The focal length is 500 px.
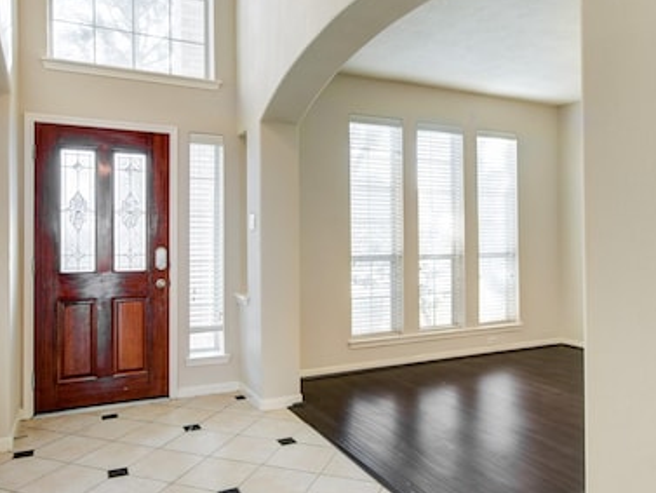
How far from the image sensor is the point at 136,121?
4.05 m

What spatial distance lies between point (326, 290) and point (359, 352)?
28.8 inches

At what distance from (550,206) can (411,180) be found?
2.10 meters

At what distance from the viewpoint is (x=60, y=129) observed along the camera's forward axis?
151 inches

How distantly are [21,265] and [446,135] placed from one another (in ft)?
14.0

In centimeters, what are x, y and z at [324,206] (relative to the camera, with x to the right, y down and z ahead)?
(-4, -40, 492)

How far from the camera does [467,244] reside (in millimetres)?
5694

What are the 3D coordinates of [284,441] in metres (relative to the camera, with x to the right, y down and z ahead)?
(-0.28, 1.27, 3.31)

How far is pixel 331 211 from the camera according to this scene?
495 cm

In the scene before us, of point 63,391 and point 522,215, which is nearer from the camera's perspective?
point 63,391

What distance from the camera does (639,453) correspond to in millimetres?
1303

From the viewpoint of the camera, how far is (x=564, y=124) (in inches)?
247

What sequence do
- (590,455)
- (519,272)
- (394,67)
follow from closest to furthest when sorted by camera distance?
(590,455), (394,67), (519,272)

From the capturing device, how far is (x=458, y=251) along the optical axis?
5.66 m

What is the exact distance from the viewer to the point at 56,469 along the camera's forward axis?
2925 mm

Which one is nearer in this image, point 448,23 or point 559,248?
point 448,23

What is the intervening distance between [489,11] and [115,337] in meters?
3.75

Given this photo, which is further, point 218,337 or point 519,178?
point 519,178

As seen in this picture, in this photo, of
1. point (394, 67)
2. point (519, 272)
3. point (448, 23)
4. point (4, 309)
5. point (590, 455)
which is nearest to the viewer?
point (590, 455)

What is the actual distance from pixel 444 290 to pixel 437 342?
57cm

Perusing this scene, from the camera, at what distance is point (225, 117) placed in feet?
14.4

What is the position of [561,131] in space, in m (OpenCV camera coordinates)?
(2.90, -1.44, 6.31)

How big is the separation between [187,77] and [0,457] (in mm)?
3062
